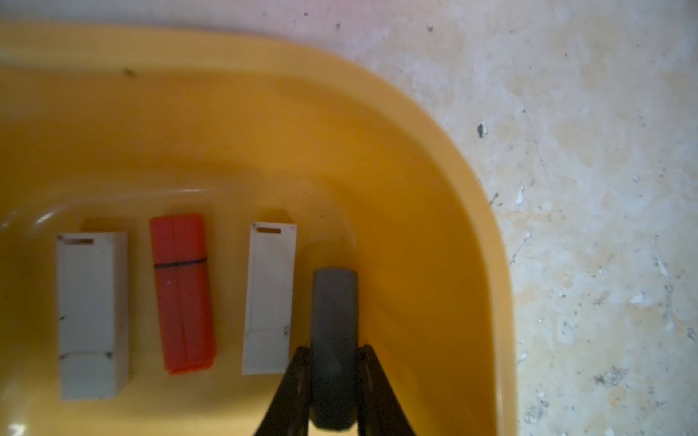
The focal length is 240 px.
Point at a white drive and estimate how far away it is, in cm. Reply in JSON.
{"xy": [90, 313], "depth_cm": 8.5}
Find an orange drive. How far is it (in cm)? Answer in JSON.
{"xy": [183, 294], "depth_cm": 9.1}
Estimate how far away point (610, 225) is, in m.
0.135
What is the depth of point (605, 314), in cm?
13.6
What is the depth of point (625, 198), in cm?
13.7
